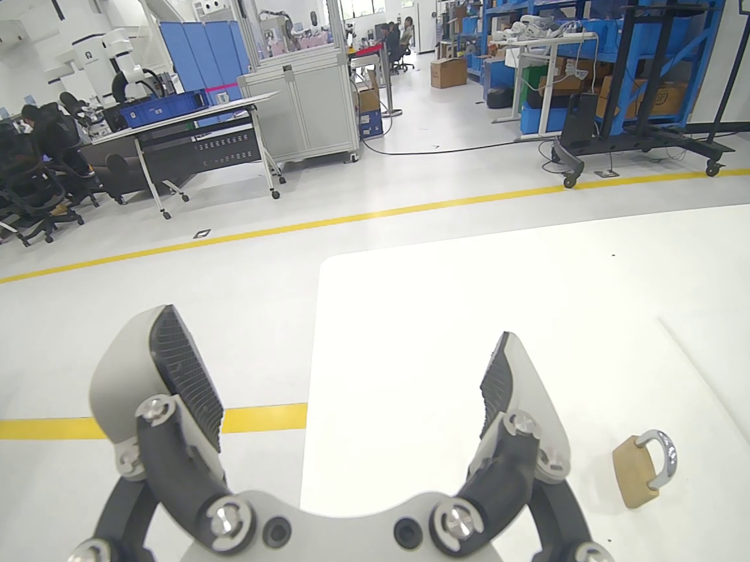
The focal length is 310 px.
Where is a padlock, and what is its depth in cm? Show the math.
Position in the image: (642, 471)
Edges: (636, 435), (657, 496)
Size in pixels = sqrt((657 - 636)**2 + (496 - 435)**2) = 65 px
Real size ~ 4.3 cm
Distance = focal length * real size / size in pixels = 310 * 4.3 / 65 = 20.5 cm
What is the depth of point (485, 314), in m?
0.376
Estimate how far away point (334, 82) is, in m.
2.554
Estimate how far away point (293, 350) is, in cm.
140.9
